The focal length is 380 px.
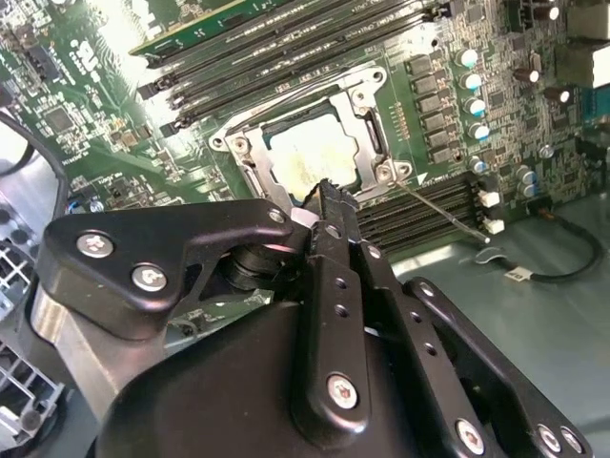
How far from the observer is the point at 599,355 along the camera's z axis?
0.16 metres

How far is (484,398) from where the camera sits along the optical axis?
0.312ft

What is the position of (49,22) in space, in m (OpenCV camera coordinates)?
(-0.124, -0.100, 0.182)

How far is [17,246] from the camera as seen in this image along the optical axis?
0.820 ft

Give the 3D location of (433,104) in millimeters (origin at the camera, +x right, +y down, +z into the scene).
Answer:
(69, -65, 199)

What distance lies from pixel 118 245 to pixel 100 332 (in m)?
0.02

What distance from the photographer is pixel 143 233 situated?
0.08 m

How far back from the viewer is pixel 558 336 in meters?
0.18

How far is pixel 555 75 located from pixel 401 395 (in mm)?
204

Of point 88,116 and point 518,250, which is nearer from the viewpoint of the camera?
point 88,116

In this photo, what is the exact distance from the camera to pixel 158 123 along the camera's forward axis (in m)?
0.21

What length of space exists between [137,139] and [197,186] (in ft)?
0.14

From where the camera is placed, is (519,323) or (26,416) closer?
(519,323)

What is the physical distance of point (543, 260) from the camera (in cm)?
21.3

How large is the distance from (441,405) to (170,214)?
69 mm

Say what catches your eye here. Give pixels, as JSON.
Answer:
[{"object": "thin wire lever", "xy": [443, 213]}]

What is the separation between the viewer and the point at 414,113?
0.682ft

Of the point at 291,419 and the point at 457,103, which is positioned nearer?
the point at 291,419
